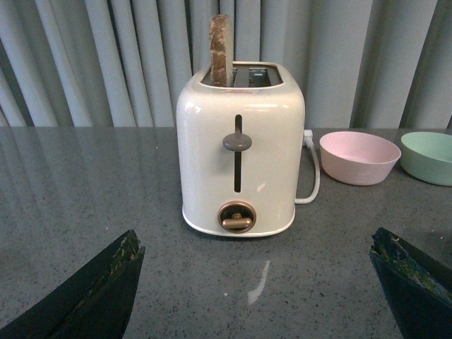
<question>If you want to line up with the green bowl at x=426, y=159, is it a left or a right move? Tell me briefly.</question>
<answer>Hmm, right.</answer>
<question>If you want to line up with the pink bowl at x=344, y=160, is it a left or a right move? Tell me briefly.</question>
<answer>Hmm, right.</answer>
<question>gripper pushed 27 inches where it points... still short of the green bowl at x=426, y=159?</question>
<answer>no</answer>
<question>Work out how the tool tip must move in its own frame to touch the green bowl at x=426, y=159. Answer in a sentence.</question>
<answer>You'd move 11.0 inches to the right, 4.5 inches down and 11.0 inches forward.</answer>
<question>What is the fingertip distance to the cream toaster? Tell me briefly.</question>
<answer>6.1 inches.</answer>
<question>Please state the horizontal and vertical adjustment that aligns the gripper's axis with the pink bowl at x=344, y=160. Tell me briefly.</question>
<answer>Go 6.2 inches to the right and 4.4 inches down.</answer>
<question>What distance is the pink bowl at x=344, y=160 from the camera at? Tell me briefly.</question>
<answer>Somewhere near 15.4 inches.</answer>
